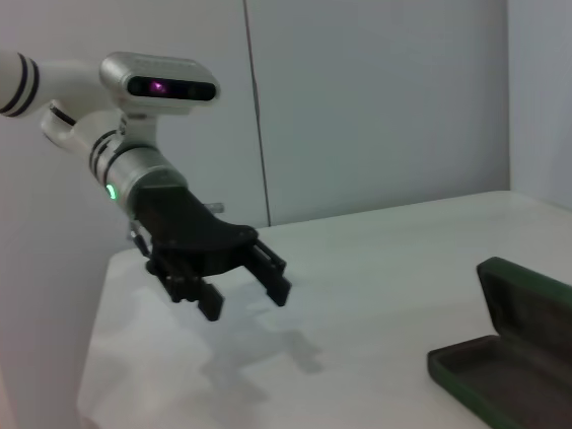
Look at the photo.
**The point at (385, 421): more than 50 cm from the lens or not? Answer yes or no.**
no

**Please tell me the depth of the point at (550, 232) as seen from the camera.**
~72.8 cm

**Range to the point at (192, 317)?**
~57.5 cm

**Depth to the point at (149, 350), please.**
~52.3 cm

